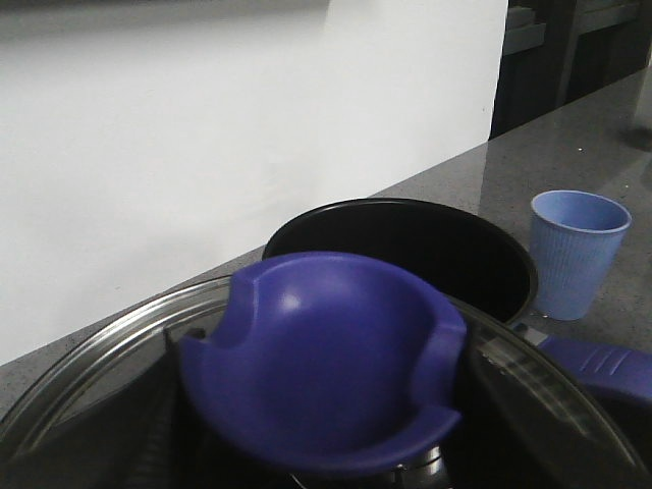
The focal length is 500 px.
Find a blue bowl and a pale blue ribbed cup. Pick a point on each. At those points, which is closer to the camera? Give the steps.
Blue bowl: at (322, 374), depth ≈ 10.4 cm
Pale blue ribbed cup: at (572, 257), depth ≈ 43.2 cm
Comparison: 10.4 < 43.2
Closer to the camera: blue bowl
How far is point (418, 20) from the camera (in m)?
0.63
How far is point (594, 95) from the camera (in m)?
1.07
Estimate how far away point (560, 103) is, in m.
1.43
